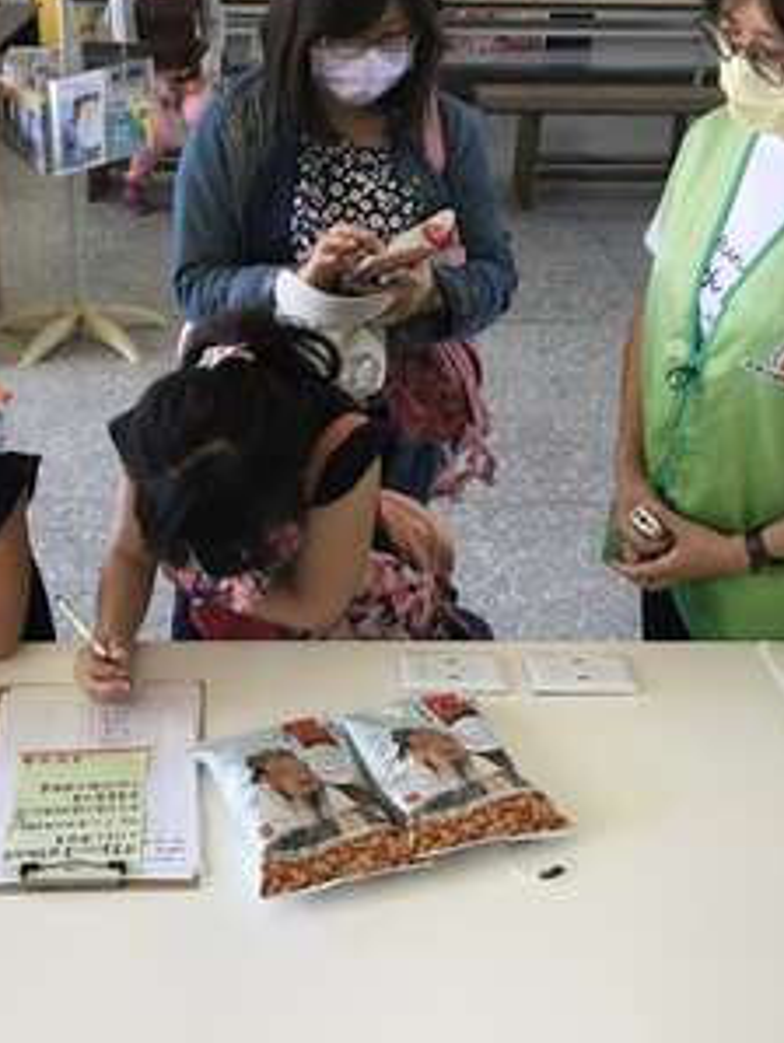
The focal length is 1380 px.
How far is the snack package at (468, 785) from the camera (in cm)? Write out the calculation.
Edges: (344, 720), (568, 826)
Physical size ≈ 21.1 cm
Size in the image = √((568 - 344)² + (826 - 720)²) = 248 px
Depth = focal length × physical size / size in the image = 1380 × 21.1 / 248 = 117.4 cm
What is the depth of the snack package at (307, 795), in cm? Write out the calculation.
Edges: (271, 725), (342, 884)
Physical size ≈ 14.5 cm
Size in the image = √((342 - 271)² + (884 - 725)²) = 174 px
Depth = focal length × physical size / size in the image = 1380 × 14.5 / 174 = 115.0 cm
